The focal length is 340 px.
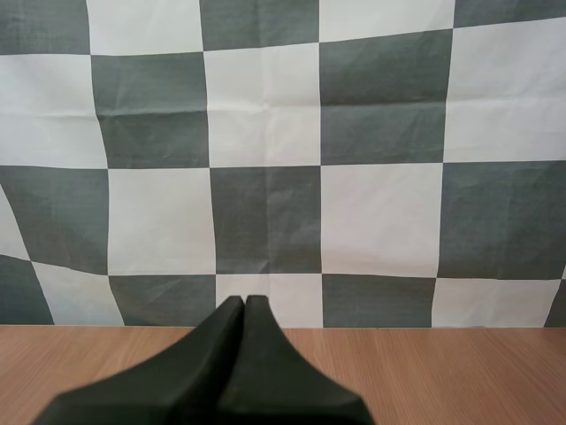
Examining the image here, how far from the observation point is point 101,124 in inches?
18.97

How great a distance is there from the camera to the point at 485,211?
1.443 feet

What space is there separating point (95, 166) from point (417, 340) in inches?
20.52

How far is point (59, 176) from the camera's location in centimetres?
49.7

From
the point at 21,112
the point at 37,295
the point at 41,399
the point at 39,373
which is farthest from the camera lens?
the point at 37,295

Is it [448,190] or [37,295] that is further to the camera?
[37,295]

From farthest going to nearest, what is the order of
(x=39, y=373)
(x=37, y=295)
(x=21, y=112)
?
1. (x=37, y=295)
2. (x=21, y=112)
3. (x=39, y=373)

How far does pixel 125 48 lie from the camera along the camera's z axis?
1.515 ft

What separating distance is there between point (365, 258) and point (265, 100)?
25.7 centimetres

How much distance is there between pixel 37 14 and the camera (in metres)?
0.457

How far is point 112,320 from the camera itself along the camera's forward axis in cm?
53.0

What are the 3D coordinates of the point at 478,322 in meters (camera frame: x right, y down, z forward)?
(0.277, 0.153, 0.487)

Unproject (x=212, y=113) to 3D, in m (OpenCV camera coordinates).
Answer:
(-0.100, -0.141, 0.472)

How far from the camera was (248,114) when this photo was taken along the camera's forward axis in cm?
46.8

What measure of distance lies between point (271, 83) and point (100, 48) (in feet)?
0.785

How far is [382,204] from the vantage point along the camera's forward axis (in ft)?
1.518

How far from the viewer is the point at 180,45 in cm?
45.7

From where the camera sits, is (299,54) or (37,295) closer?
(299,54)

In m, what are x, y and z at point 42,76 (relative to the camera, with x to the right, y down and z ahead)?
(-0.337, -0.194, 0.472)

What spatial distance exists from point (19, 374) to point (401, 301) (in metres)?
0.507

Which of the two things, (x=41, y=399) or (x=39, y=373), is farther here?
(x=39, y=373)

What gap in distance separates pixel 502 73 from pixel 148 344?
1.874 ft

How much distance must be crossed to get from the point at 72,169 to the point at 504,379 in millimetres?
633
